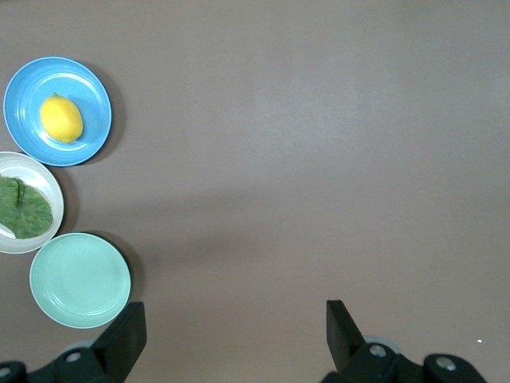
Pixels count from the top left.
Find the true width of the lemon located at [61, 119].
6.3 cm
